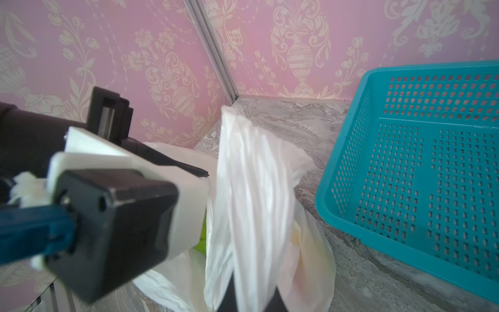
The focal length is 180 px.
Prompt: How far apart are the fingertips and the teal basket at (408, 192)?
Response: About 35 cm

